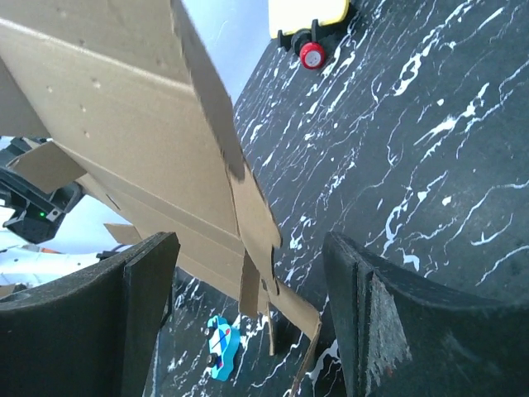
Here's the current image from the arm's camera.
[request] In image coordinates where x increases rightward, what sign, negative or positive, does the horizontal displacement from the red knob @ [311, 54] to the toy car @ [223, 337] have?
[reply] negative
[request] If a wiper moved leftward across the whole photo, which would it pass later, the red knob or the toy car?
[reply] the toy car
